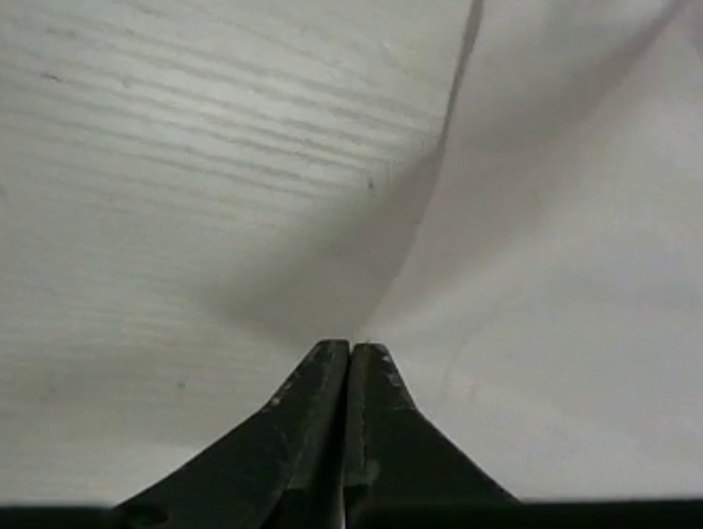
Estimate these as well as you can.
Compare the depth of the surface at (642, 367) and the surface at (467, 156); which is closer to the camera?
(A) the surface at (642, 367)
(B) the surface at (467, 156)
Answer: (B) the surface at (467, 156)
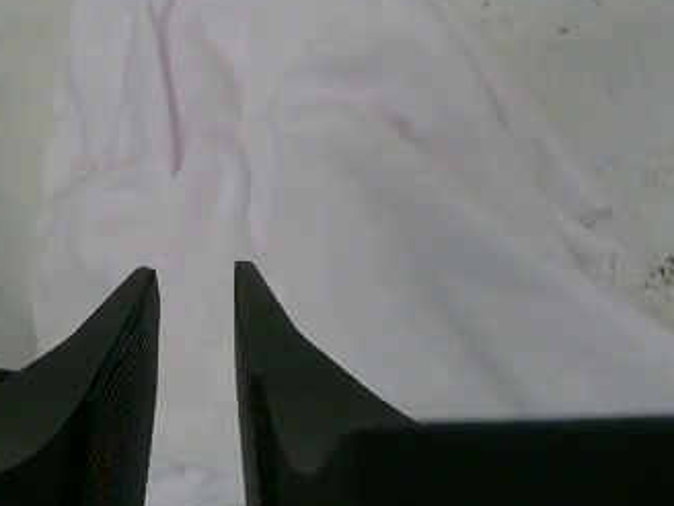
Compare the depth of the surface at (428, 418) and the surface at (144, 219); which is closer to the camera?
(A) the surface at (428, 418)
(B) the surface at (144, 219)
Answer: (A) the surface at (428, 418)
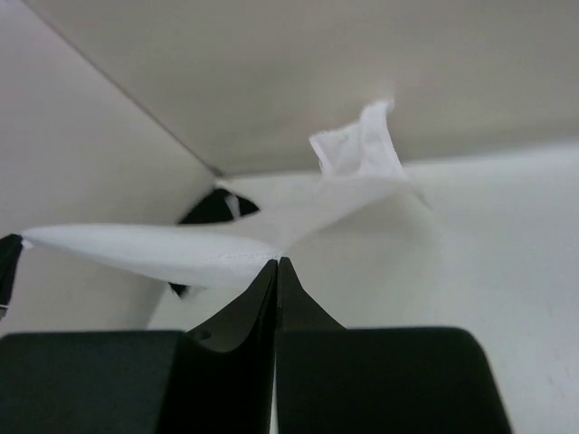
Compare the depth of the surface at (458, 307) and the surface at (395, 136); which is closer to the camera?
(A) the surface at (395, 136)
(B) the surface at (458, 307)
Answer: (B) the surface at (458, 307)
